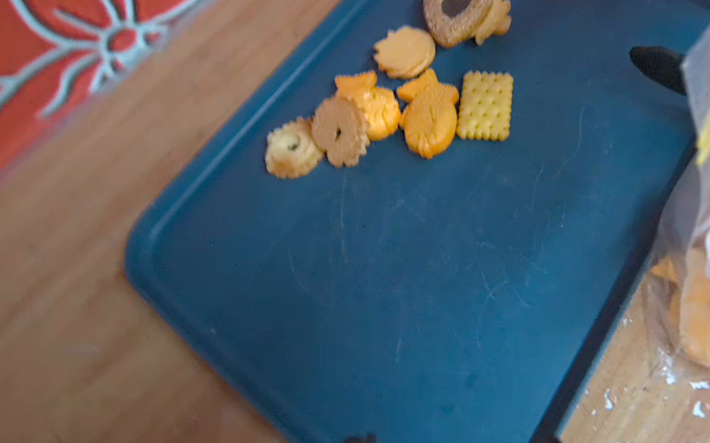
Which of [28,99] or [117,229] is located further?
[28,99]

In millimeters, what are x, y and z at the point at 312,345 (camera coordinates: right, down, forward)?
(-20, 61, 286)

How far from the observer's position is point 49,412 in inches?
12.82

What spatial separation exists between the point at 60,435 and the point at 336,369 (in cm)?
15.5

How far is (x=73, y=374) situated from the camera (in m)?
0.33

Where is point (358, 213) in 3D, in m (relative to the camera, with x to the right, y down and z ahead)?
(0.005, -0.005, 0.309)

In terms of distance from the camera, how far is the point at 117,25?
17.40 inches

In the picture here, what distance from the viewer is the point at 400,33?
1.115 ft

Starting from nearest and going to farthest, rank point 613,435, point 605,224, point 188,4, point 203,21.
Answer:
point 613,435
point 605,224
point 203,21
point 188,4

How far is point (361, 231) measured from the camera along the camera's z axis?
0.30 metres

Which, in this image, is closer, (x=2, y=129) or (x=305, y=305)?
(x=305, y=305)

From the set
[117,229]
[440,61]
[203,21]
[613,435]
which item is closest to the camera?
[613,435]

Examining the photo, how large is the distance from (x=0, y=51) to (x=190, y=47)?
121 millimetres

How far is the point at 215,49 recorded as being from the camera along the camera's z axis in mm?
414

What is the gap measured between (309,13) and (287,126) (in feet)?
0.37

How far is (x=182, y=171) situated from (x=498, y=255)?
0.21 m

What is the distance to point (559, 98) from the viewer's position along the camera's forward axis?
0.30m

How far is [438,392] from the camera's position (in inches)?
10.05

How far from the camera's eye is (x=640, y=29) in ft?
0.98

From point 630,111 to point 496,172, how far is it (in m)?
0.09

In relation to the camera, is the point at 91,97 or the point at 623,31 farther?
the point at 91,97

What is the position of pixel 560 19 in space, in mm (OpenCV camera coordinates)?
(144, -133, 322)
